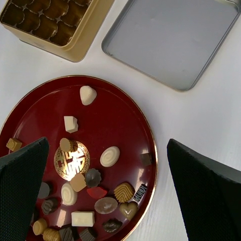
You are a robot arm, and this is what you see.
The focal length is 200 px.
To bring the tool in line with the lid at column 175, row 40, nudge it right.
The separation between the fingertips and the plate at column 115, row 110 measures 0.199 metres.
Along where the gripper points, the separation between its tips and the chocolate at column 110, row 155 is 0.080 metres.
